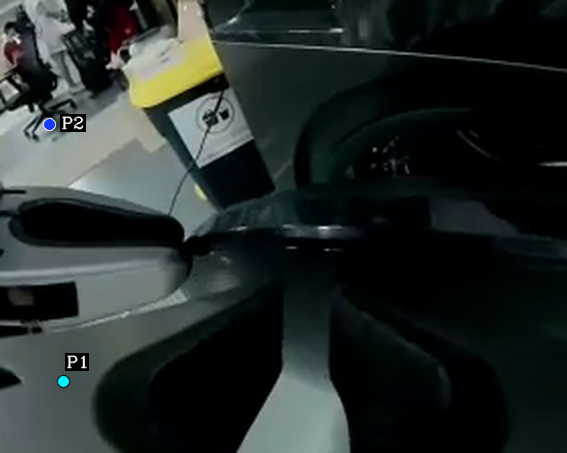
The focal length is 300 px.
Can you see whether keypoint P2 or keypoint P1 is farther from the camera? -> Keypoint P2.
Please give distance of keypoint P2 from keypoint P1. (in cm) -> 307.2 cm.
